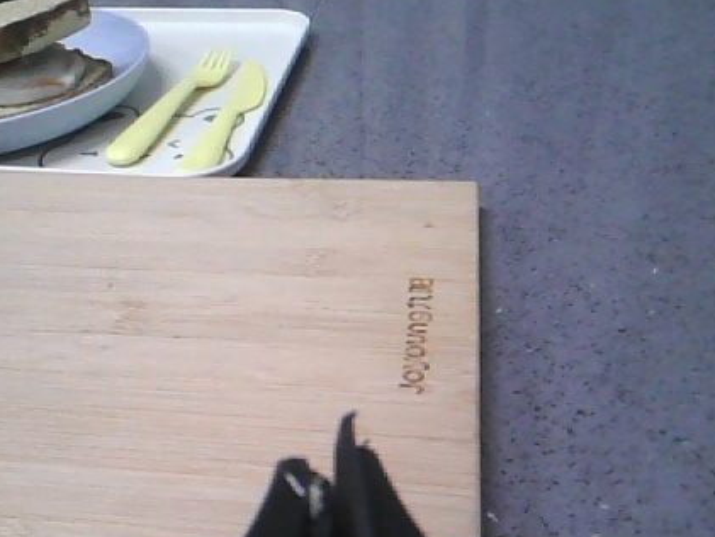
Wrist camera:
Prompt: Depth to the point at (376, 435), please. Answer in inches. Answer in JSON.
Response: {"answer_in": 11.1}

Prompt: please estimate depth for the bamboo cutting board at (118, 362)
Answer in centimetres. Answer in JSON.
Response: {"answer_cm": 31.7}

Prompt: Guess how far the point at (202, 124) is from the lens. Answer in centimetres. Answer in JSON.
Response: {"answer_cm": 51.7}

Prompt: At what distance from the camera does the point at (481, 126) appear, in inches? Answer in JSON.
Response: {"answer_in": 20.1}

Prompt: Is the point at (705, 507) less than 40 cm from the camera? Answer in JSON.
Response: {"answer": true}

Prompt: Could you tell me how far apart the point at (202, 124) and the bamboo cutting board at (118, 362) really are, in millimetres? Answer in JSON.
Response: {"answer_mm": 236}

